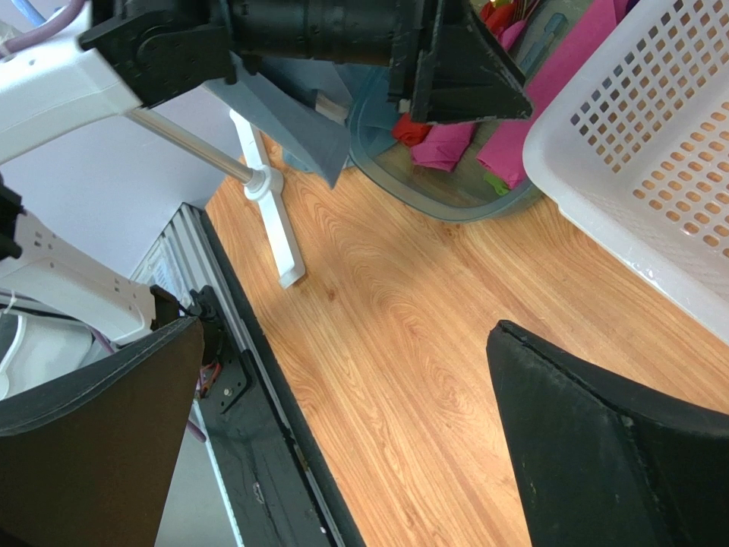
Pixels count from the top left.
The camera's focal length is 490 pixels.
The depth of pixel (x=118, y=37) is twenty-eight centimetres.
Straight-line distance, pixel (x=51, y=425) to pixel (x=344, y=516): forty-nine centimetres.
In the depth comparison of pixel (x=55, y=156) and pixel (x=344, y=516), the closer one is pixel (x=344, y=516).
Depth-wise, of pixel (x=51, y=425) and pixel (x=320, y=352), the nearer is pixel (x=51, y=425).
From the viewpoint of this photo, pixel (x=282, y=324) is sixty-four centimetres away.
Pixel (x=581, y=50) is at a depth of forty-three centimetres.
